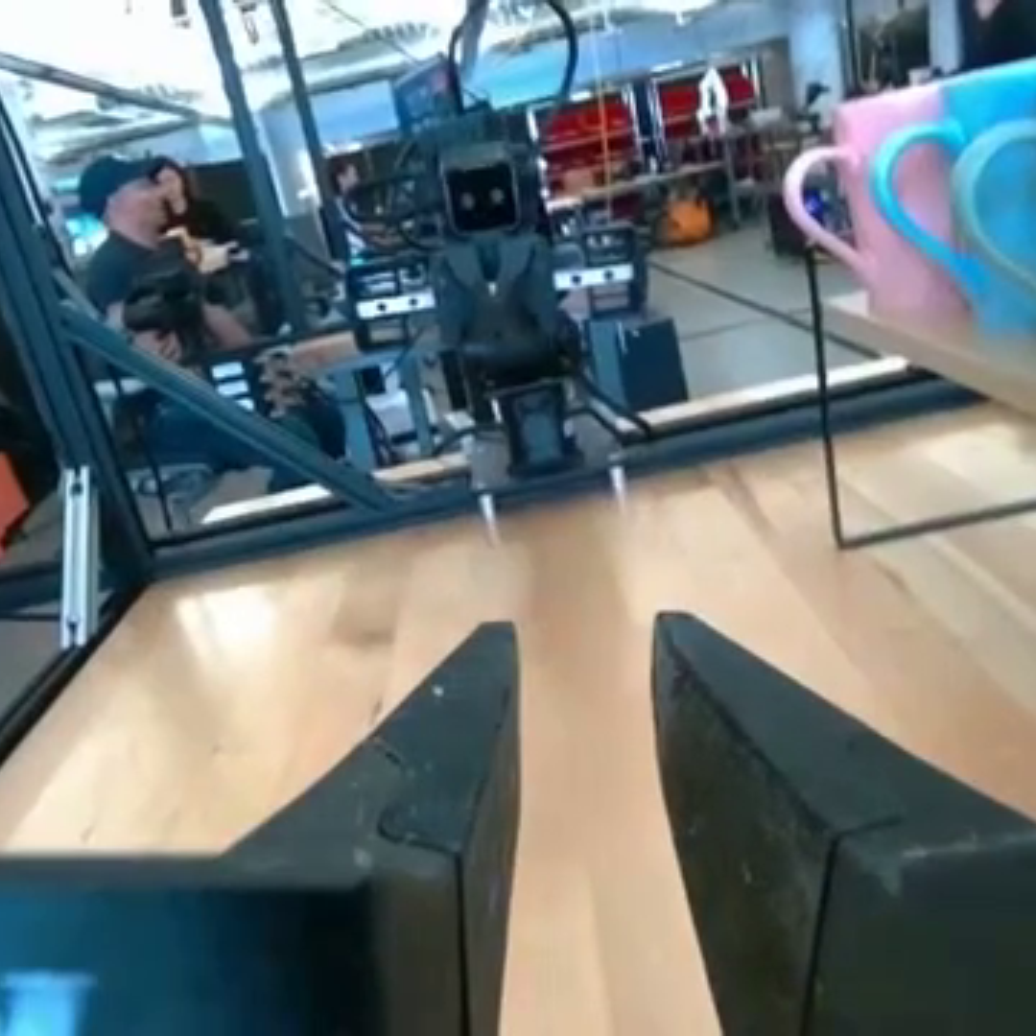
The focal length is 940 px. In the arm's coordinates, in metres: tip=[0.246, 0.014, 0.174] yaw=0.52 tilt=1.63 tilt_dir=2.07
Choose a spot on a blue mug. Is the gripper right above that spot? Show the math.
Blue mug: at (997, 96)
Going straight down, the gripper lands: below the image
Gap right in the image ≈ 0.186 m
Gap up in the image ≈ 0.260 m
Image right, in the arm's axes = (cos(yaw), sin(yaw)) = (cos(0.52), sin(0.52)) = (0.868, 0.497)
Image up, in the arm's axes = (-sin(yaw), cos(yaw)) = (-0.497, 0.868)
Move = gap right × image right + gap up × image up = 0.186 × (0.868, 0.497) + 0.260 × (-0.497, 0.868) = (0.032, 0.318) m
Target = tip + move = (0.246, 0.014) + (0.032, 0.318) = (0.278, 0.332) m
Distance to move = √(0.032² + 0.318²) = 0.320 m
Lined up (within 0.02 m)? 0.320 ≥ 0.02, so no
